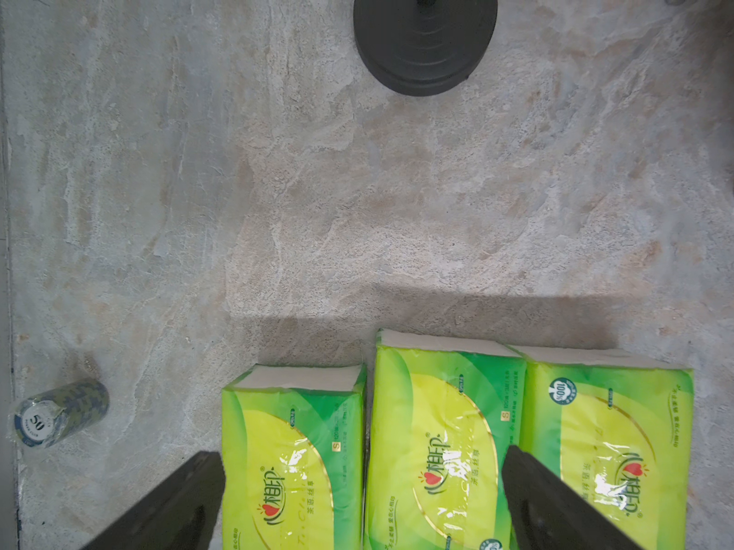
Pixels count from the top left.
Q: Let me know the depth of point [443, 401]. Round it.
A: Along the camera's viewing axis, point [443, 401] is 8 inches out.
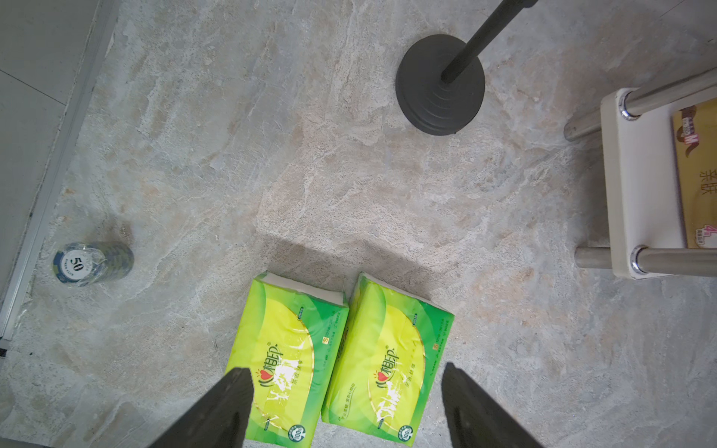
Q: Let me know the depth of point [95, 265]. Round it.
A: Along the camera's viewing axis, point [95, 265] is 9 inches out.
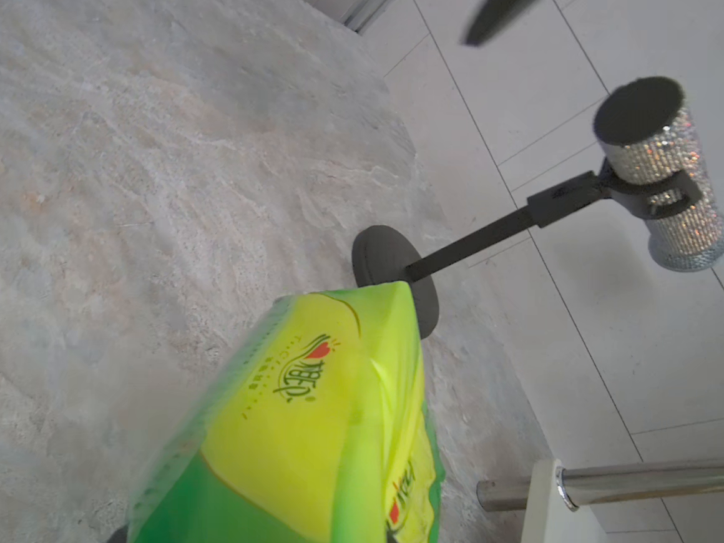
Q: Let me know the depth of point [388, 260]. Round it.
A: Along the camera's viewing axis, point [388, 260] is 17 inches out.
